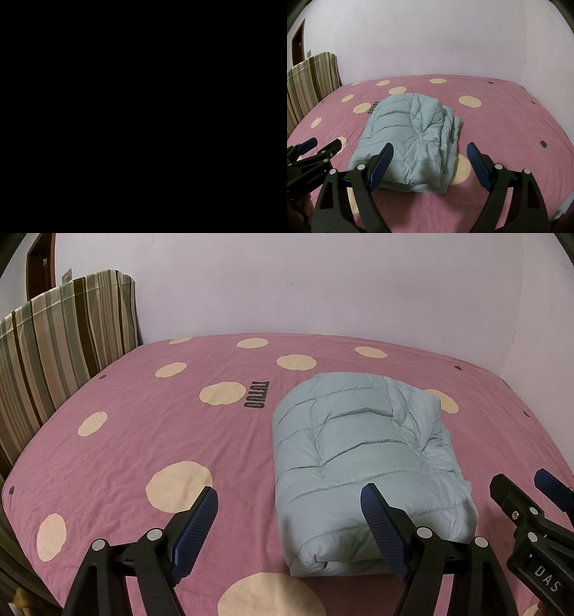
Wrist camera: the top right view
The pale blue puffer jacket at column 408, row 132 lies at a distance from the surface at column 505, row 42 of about 99.5 cm.
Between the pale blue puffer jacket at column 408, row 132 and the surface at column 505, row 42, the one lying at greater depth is the surface at column 505, row 42.
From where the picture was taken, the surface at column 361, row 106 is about 50.1 cm away.
